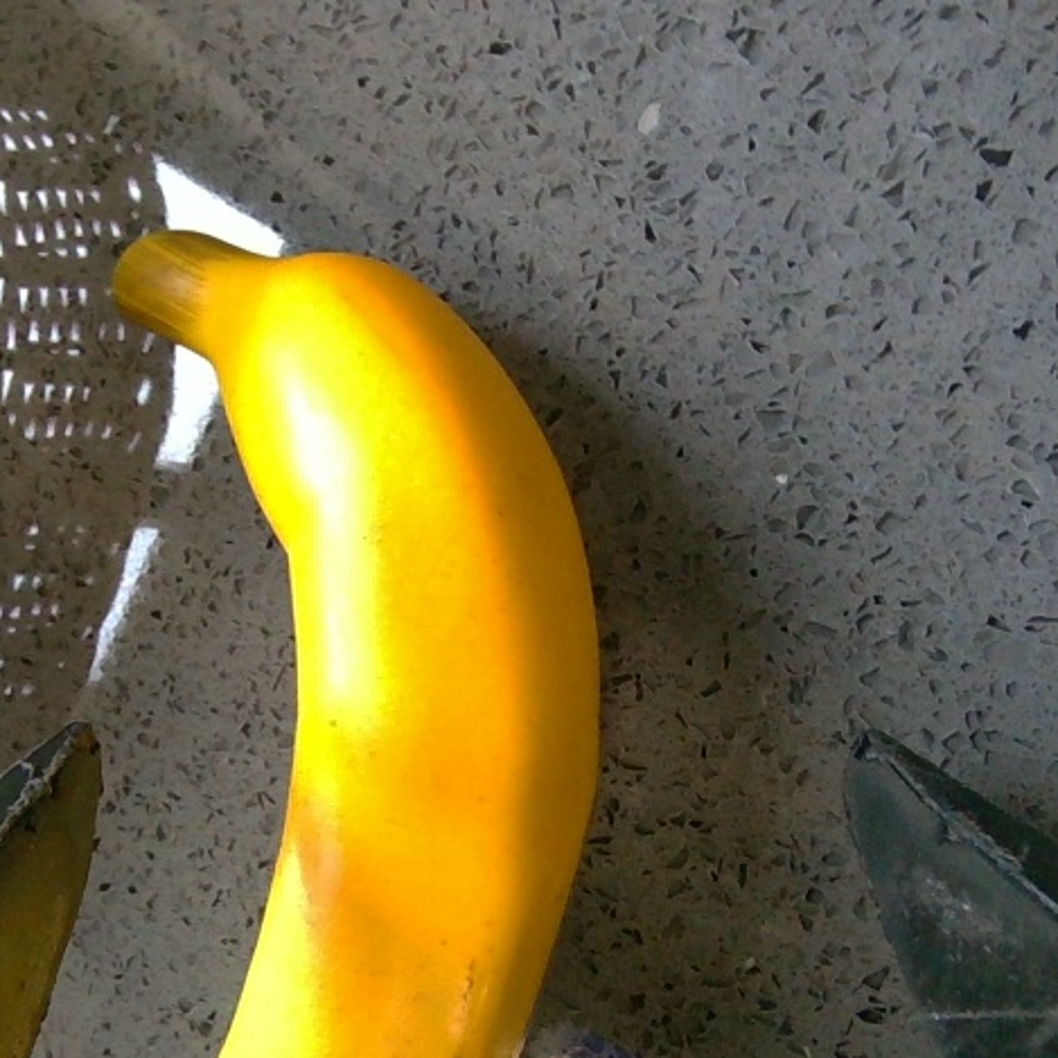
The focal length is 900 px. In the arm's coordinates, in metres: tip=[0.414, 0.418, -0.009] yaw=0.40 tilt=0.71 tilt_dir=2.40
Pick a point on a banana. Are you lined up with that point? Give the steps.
Banana: pixel (402, 472)
Going straight down, the gripper lands at: (469, 753)
Gap right in the picture ~ -0.006 m
Gap up in the picture ~ 0.031 m
Picture right, in the arm's axes = (cos(yaw), sin(yaw)) = (cos(0.40), sin(0.40)) = (0.921, 0.389)
Picture up, in the arm's axes = (-sin(yaw), cos(yaw)) = (-0.389, 0.921)
Move = gap right * picture right + gap up * picture up = -0.006 * (0.921, 0.389) + 0.031 * (-0.389, 0.921) = (-0.018, 0.026) m
New position = tip + move = (0.414, 0.418) + (-0.018, 0.026) = (0.396, 0.444) m
Distance to move = sqrt((-0.018)**2 + 0.026**2) = 0.032 m
Lined up (within 0.02 m)? 0.032 >= 0.02, so no
